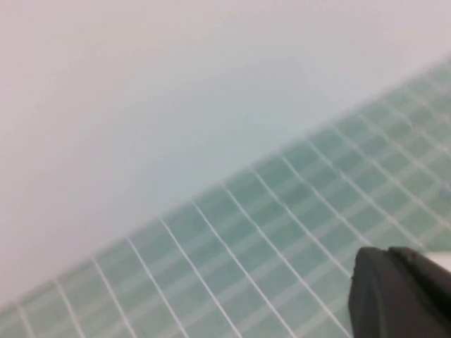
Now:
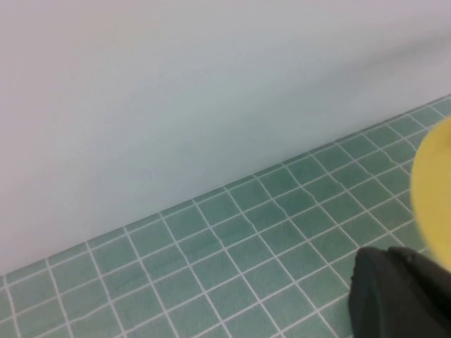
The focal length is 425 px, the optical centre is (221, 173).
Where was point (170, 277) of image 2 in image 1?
[181, 289]
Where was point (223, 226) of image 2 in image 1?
[228, 232]
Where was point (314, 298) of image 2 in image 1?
[324, 297]
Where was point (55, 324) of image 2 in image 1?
out of view
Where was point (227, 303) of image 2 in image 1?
[240, 311]
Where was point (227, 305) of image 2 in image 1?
[240, 313]
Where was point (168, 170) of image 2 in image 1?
[169, 183]
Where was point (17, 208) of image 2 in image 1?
[24, 238]
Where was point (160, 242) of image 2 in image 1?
[168, 254]
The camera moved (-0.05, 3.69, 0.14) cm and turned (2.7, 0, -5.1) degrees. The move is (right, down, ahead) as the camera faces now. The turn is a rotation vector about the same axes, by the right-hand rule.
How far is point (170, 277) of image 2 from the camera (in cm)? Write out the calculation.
In image 1: (181, 289)
Lens distortion: small
With the camera's turn undone = (181, 289) rotated by (-2.7, 0, 5.1) degrees = (169, 307)
Disparity in y = 307 - 277 = 30 px
Pixels from centre = 307 - 173 = 134 px
Depth = (focal length · move down - pixels from centre · move ahead) / disparity = (425 · 3.69 - 134 · 0.14) / 30 = (1568.25 - 18.76) / 30 = 1549.49 / 30 = 51.6 cm
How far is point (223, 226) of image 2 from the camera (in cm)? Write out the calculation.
In image 1: (228, 232)
Lens distortion: small
With the camera's turn undone = (228, 232) rotated by (-2.7, 0, 5.1) degrees = (222, 253)
Disparity in y = 253 - 226 = 27 px
Pixels from centre = 253 - 173 = 80 px
Depth = (focal length · move down - pixels from centre · move ahead) / disparity = (425 · 3.69 - 80 · 0.14) / 27 = (1568.25 - 11.2) / 27 = 1557.05 / 27 = 57.7 cm
